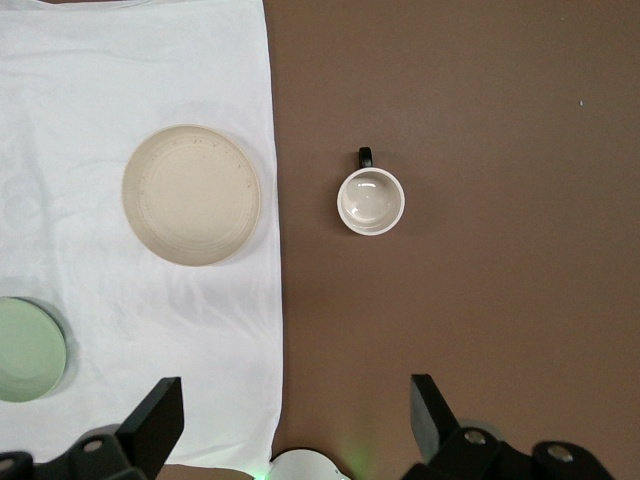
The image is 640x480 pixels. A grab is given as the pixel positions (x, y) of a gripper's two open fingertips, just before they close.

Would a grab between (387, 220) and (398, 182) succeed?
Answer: No

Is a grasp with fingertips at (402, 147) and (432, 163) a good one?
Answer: No

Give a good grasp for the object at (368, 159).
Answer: [[376, 187], [389, 167]]

